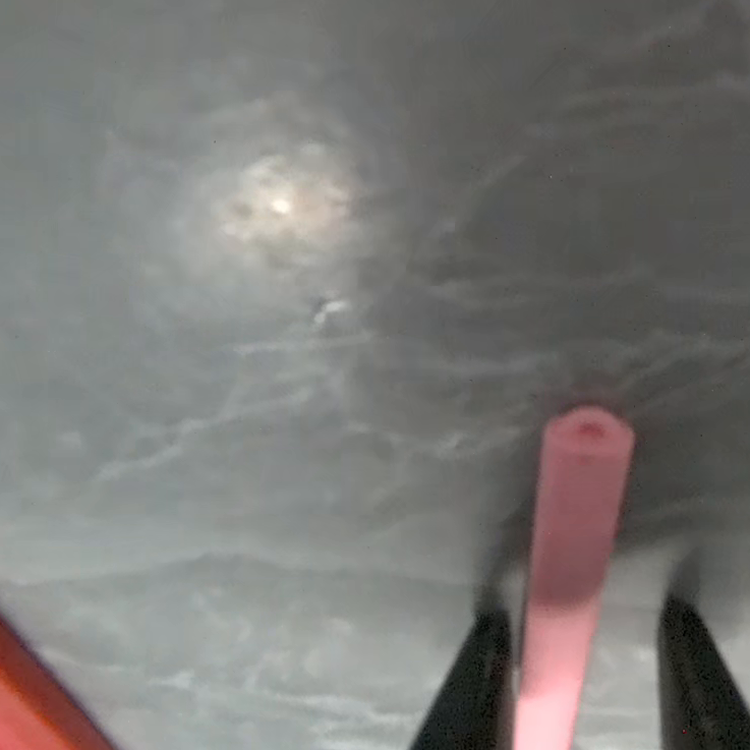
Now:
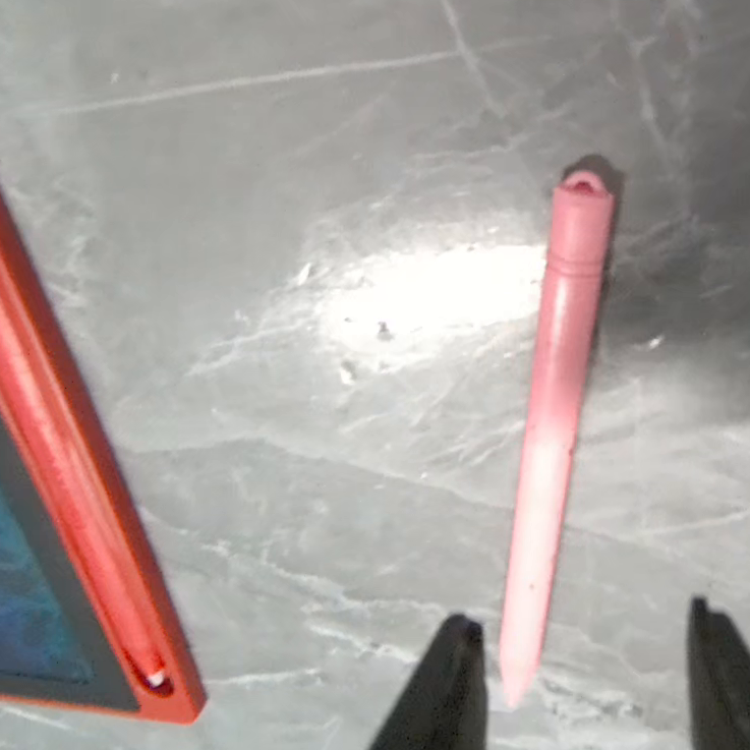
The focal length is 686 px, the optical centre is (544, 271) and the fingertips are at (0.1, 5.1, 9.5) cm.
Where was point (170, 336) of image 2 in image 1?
[53, 425]
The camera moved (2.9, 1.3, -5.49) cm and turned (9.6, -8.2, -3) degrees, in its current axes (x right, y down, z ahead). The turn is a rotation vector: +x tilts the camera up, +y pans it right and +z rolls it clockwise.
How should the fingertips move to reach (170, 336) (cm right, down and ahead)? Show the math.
In image 1: (53, 425)
Lens distortion: small
Without the rotation = (53, 425) rotated by (-9.6, 8.2, 3) degrees = (160, 509)
Disparity in y = 509 − 336 = 173 px
Pixels from centre = 509 − 271 = 238 px
Depth = (focal length × move down − pixels from centre × move ahead) ÷ disparity = (686 × 1.3 − 238 × (-5.49)) ÷ 173 = (891.8 − (-1306.62)) ÷ 173 = 2198.42 ÷ 173 = 12.7 cm
Right of the camera = (x − centre x) × depth ÷ focal length = (170 − 544) × 12.7 ÷ 686 = -6.9 cm
Down from the camera = (y − centre y) × depth ÷ focal length = (336 − 271) × 12.7 ÷ 686 = 1.2 cm
Offset = (right, down, depth) − fingertips = (-6.9, 1.2, 12.7) − (0.1, 5.1, 9.5) = (-7.0, -3.9, 3.2) cm
Would the fingertips close on that exact spot? no
